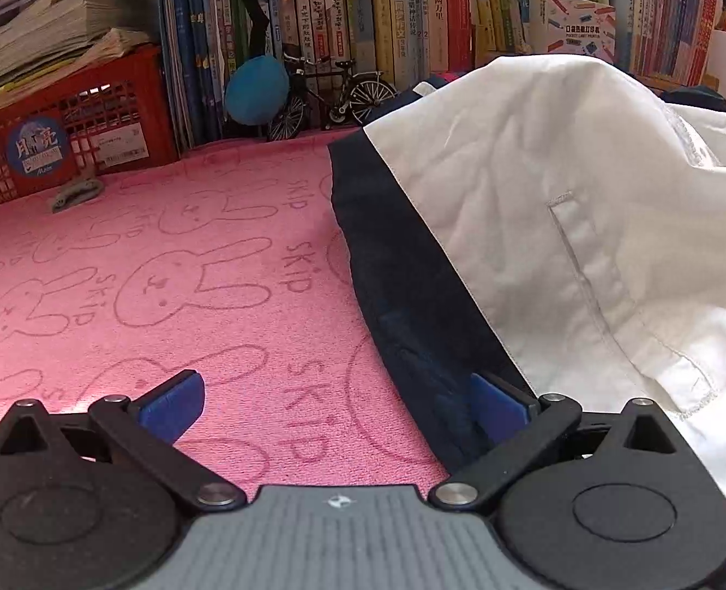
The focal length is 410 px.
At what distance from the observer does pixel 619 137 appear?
0.151 m

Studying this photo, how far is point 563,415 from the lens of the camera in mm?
87

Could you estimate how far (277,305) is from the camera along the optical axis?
0.221 m

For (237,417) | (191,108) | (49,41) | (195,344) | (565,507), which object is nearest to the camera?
(565,507)

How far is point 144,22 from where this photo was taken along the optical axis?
327mm

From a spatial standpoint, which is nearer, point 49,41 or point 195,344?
point 195,344

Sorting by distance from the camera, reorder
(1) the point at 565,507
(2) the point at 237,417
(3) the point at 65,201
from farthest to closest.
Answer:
(3) the point at 65,201, (2) the point at 237,417, (1) the point at 565,507

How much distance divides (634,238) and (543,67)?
3.61 inches

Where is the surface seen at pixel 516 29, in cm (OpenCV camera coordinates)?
(22.0, -36.4, 45.0)

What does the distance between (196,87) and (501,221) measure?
376mm

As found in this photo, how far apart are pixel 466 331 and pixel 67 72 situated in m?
0.391

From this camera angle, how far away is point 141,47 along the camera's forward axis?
12.68 inches

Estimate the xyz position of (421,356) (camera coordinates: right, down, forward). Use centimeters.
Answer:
(2.5, 2.6, 17.2)

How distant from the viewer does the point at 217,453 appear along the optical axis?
5.99 inches

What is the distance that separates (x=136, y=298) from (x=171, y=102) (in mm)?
268

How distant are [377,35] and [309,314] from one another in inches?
15.55

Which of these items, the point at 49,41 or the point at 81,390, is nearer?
the point at 81,390

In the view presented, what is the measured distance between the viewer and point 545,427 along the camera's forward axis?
0.083 metres

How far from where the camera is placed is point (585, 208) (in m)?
0.163

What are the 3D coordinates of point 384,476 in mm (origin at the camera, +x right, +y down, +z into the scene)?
(9, 69, 146)

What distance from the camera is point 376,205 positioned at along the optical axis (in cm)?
21.0

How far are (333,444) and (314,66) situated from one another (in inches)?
16.60

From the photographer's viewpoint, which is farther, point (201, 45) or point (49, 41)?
point (201, 45)
